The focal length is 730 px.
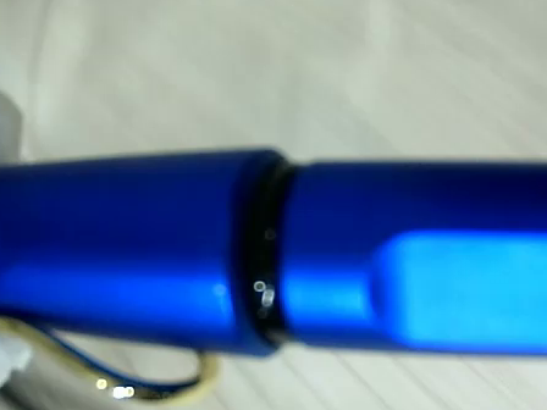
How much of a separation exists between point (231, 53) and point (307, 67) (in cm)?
2.1

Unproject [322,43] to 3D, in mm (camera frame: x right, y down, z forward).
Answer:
(10, -32, 142)

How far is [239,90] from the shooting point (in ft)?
0.511

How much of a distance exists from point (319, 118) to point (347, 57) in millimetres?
13

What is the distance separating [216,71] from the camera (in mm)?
160

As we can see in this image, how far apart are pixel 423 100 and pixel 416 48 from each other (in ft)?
0.033

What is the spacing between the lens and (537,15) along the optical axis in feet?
0.374

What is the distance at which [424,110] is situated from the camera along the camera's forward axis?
0.421ft

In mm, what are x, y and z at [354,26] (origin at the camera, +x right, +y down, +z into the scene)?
(15, -35, 138)

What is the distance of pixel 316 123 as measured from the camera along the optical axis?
14.3 centimetres

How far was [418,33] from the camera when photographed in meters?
0.129

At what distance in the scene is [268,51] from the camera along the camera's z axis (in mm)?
151

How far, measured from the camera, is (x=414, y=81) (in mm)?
129

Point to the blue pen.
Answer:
(392, 259)
